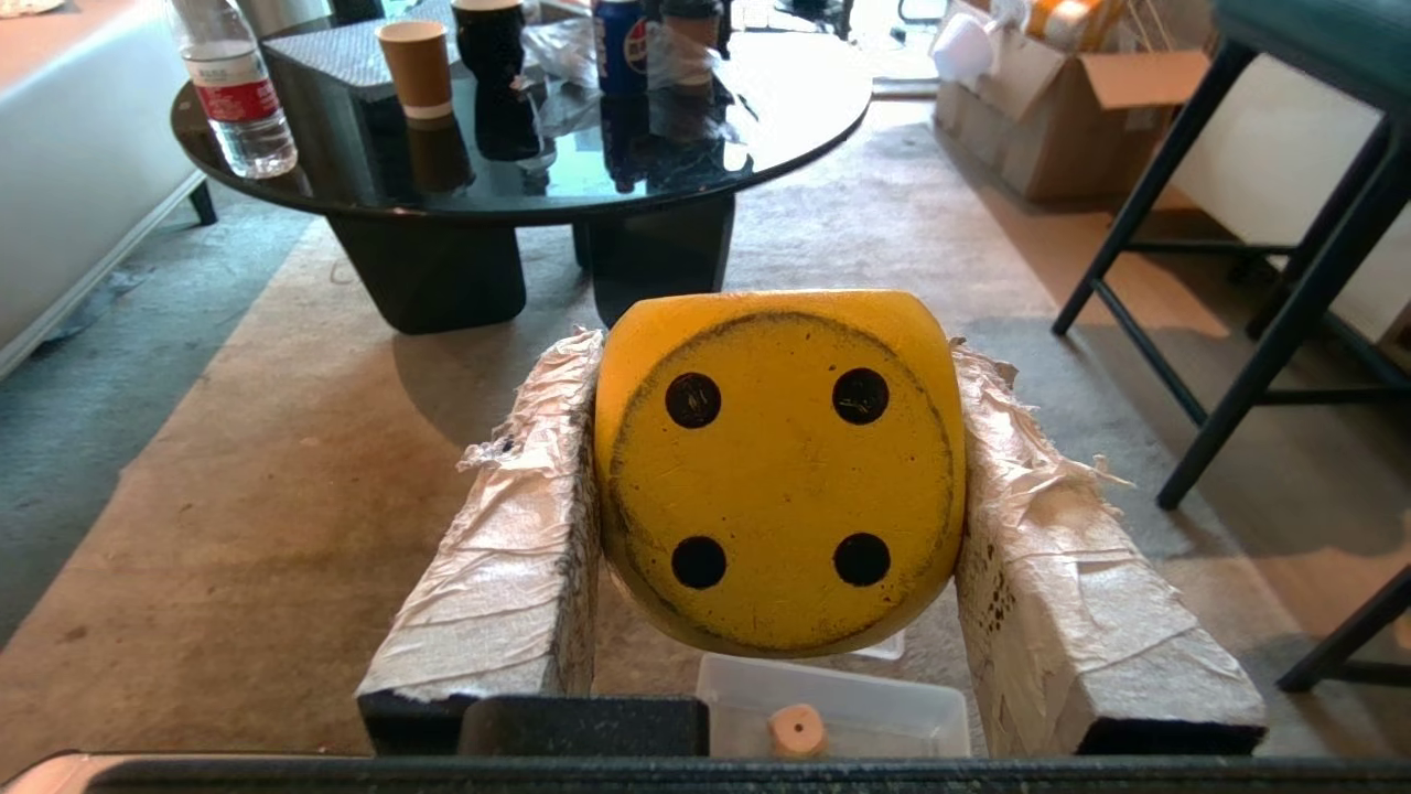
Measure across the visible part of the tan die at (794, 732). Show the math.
Actual span ≈ 5.5 cm
Edge pixels: (771, 739), (825, 725)
Span in pixels = √((825 − 771)² + (739 − 725)²) = 56 px
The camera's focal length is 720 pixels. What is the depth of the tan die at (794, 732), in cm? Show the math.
Distance = focal length × actual span ÷ span in pixels = 720 × 5.5 ÷ 56 = 70.7 cm
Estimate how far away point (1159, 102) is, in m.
1.42
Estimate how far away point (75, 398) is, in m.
1.14
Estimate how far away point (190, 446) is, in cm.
106.2
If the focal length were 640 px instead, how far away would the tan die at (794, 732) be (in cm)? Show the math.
Distance = focal length × actual span ÷ span in pixels = 640 × 5.5 ÷ 56 = 62.9 cm
